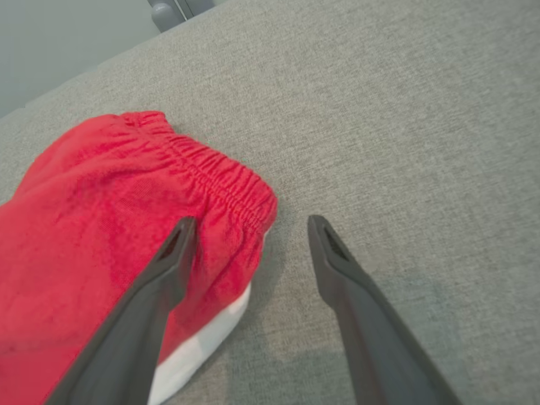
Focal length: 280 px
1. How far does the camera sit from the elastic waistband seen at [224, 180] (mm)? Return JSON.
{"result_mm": 125}
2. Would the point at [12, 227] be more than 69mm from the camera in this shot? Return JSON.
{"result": true}
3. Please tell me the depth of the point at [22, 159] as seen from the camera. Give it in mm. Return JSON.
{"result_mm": 204}
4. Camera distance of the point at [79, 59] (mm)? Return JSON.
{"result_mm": 473}
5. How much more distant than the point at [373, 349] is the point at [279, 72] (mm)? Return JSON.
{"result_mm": 109}
